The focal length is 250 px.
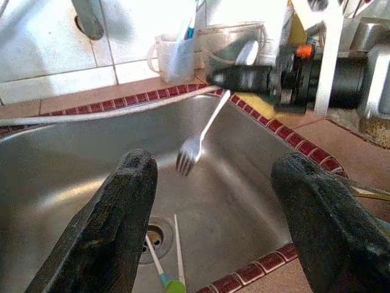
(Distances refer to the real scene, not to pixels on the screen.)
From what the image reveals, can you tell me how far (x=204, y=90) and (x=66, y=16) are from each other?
24.7 centimetres

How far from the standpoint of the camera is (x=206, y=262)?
0.358 metres

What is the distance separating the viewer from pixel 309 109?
0.705 ft

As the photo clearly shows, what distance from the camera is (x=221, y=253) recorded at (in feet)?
1.212

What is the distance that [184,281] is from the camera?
1.103ft

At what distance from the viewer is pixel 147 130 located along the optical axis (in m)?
0.452

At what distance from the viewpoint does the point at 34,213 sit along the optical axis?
0.397 m

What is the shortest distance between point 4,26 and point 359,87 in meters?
0.459

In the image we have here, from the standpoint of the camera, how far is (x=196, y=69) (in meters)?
0.464

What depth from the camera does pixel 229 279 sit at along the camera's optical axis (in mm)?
182

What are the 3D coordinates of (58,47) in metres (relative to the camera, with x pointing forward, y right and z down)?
(0.402, -0.223, -0.162)

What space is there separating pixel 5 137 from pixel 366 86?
435mm

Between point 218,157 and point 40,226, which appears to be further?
point 218,157

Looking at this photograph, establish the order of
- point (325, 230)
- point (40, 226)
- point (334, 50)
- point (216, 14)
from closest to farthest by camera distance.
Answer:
1. point (325, 230)
2. point (334, 50)
3. point (40, 226)
4. point (216, 14)

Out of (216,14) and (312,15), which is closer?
(312,15)

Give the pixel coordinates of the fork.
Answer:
[198, 141]

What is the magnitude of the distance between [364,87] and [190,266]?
0.304m

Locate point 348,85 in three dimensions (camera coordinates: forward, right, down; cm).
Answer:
(19.4, 12.2, -4.9)
